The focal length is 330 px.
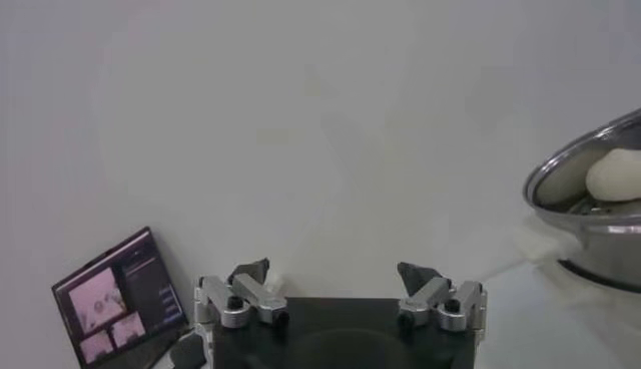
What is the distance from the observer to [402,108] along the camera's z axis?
647 mm

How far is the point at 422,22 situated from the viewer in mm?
606

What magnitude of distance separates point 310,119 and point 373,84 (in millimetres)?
143

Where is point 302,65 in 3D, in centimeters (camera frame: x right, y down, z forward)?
(-3.9, -24.5, 66.9)

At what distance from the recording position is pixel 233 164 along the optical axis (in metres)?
0.738

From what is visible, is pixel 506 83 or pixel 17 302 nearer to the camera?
pixel 506 83

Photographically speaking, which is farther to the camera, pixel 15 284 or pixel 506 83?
pixel 15 284

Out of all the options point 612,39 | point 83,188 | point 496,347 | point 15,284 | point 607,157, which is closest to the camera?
point 607,157

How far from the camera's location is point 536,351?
457 millimetres

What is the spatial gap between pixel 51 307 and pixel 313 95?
93.0cm

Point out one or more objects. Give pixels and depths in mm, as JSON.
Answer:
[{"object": "small screen", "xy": [118, 295], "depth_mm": 816}]

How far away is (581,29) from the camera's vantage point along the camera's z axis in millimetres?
551

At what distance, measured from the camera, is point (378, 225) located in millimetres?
693

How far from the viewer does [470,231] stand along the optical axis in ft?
2.154

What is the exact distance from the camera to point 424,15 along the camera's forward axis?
1.973 ft

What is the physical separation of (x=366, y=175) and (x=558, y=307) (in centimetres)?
38.7

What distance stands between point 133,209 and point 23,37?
1.555ft

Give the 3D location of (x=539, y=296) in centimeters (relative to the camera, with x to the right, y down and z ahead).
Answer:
(36.0, 18.2, 54.2)
